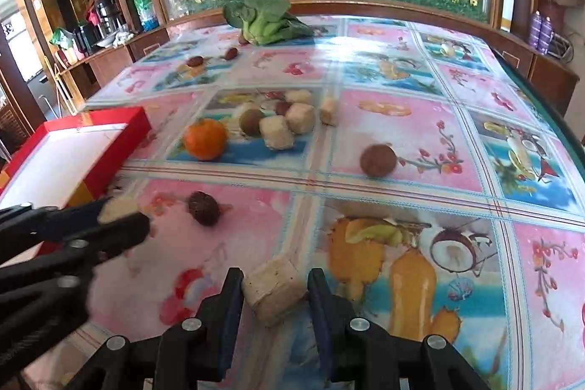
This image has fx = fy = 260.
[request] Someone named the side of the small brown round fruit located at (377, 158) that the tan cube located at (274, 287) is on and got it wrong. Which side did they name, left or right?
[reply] right
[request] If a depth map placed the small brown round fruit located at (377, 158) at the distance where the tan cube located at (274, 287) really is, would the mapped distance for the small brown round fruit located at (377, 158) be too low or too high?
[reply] too low
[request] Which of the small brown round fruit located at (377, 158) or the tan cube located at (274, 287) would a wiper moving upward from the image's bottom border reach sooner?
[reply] the tan cube
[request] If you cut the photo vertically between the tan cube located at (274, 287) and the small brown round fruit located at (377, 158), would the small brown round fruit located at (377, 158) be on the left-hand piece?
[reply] no
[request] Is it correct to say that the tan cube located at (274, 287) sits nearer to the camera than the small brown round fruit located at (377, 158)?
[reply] yes
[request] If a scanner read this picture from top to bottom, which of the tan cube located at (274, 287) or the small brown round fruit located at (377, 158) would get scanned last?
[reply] the tan cube
